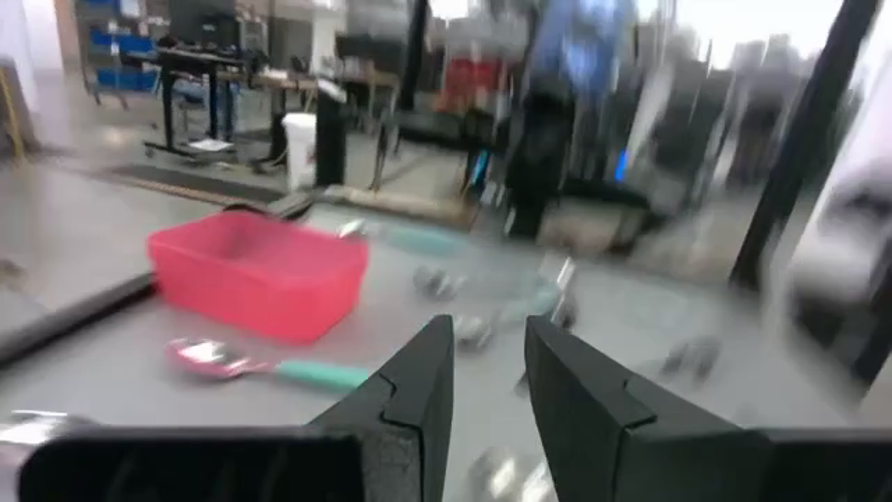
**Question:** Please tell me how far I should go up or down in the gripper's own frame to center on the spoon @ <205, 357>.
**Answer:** 138 mm down.

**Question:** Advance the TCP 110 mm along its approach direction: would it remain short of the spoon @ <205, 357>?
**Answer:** Yep.

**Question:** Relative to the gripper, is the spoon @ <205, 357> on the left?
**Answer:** Yep.

